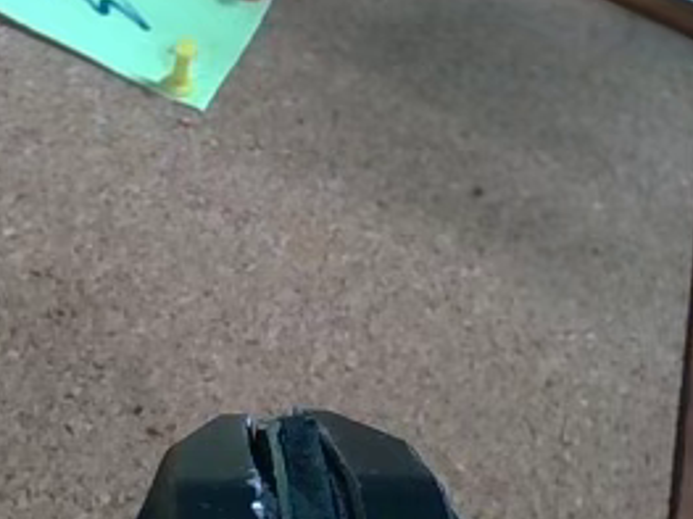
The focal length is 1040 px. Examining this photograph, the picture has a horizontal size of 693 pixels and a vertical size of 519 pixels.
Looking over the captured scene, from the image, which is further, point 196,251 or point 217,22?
point 217,22

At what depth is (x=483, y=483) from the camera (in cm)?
20.3

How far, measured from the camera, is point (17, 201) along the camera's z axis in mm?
210

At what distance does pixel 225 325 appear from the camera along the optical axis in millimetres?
206

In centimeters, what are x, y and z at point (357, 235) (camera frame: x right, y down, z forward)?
(0.2, -0.5, 23.8)

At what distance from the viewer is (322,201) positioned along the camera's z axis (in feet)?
0.80

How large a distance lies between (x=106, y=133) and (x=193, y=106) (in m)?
0.03

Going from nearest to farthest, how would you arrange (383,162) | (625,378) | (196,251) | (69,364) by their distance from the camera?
(69,364)
(196,251)
(625,378)
(383,162)

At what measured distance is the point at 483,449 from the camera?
0.21 m

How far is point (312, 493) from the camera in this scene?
7.5 cm

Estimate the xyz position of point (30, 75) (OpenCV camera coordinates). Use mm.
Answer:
(-73, -43, 237)

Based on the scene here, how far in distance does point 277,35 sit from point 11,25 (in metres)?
0.07

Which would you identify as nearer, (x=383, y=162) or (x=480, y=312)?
(x=480, y=312)

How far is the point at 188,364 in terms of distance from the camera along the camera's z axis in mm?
196

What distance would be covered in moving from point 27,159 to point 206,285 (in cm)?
4.9

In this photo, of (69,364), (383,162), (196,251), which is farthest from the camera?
(383,162)

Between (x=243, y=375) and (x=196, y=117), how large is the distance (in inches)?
2.95

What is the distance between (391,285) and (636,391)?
0.06 meters

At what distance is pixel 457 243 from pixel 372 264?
0.98 inches

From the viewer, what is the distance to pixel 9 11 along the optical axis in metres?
0.25

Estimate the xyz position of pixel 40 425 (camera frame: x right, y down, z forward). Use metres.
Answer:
(-0.053, 0.029, 0.175)

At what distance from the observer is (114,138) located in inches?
9.14

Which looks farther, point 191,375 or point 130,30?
point 130,30
